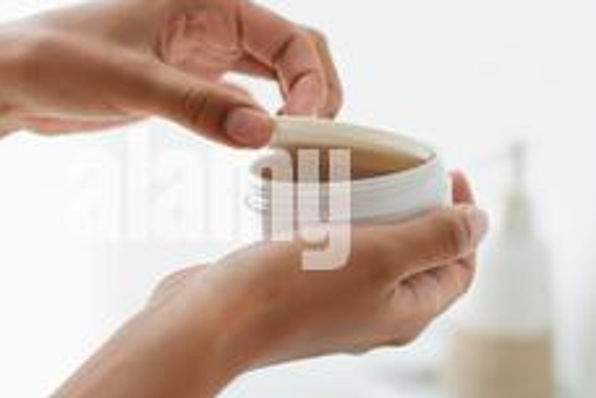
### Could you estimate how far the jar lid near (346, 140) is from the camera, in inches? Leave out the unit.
29.3

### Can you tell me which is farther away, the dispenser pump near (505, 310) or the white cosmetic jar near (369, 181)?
dispenser pump

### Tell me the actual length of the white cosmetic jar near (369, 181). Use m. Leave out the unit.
0.084

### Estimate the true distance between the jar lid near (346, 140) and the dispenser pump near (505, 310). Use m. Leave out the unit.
0.441

